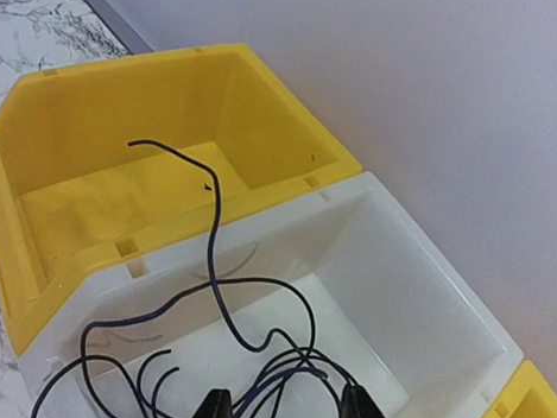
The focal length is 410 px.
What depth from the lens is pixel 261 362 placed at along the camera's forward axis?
0.202 metres

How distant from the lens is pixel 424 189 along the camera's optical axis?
0.712ft

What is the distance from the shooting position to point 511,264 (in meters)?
0.191

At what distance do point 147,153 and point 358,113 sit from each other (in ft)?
0.452

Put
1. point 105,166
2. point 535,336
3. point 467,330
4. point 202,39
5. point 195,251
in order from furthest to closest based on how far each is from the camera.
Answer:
point 202,39
point 105,166
point 535,336
point 467,330
point 195,251

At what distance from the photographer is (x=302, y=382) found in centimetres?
20.1

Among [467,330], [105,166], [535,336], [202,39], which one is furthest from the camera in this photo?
[202,39]

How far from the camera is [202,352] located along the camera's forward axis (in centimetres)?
19.5

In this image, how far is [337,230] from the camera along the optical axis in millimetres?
208

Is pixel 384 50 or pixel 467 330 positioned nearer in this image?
pixel 467 330

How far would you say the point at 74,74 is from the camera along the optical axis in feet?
0.609

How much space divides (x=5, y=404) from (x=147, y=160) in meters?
0.174

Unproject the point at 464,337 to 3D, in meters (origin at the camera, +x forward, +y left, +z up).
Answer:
(0.170, -0.086, -0.060)

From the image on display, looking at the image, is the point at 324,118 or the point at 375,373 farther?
the point at 324,118

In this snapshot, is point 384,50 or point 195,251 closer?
point 195,251

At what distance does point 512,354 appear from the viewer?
155mm

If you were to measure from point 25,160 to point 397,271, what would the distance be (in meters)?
0.210

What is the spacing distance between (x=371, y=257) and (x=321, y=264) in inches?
1.58

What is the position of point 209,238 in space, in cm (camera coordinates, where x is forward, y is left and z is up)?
(15.0, 2.5, -1.1)

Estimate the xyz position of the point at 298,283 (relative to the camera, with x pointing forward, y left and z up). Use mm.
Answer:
(239, -12, -44)

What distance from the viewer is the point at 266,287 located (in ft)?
0.709

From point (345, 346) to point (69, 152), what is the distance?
0.195 m
